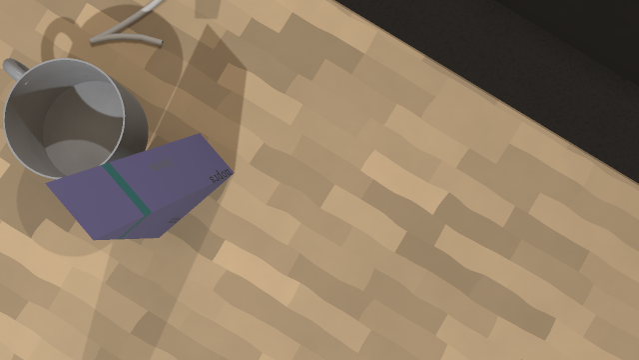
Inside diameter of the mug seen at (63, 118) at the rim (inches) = 3.4
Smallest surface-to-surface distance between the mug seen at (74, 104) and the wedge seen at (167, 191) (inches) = 0.5
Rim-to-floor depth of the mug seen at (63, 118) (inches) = 3.1
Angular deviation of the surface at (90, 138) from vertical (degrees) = 90
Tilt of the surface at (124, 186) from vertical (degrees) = 23
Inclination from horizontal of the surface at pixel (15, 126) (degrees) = 90
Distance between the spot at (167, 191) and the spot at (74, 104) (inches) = 6.0
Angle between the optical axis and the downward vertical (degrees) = 4
